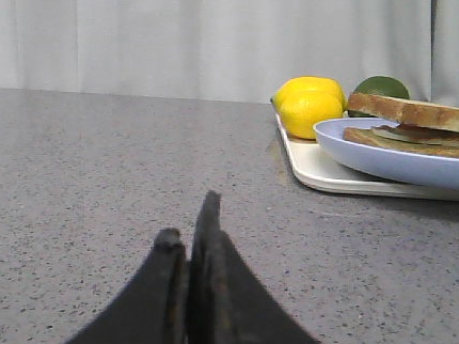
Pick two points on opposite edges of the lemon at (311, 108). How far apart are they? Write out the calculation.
Actual size ≈ 6.4 cm
Edges: (286, 128), (329, 94)
Size in the image = √((329 - 286)² + (128 - 94)²) = 55 px
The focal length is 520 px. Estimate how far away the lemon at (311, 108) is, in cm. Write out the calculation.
Distance from the camera = focal length × actual size / size in the image = 520 × 6.4 / 55 = 60.5 cm
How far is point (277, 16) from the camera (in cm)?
75.3
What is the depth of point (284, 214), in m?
0.409
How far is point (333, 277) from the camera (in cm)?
32.4
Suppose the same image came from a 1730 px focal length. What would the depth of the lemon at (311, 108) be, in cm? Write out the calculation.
Distance from the camera = focal length × actual size / size in the image = 1730 × 6.4 / 55 = 201.3 cm
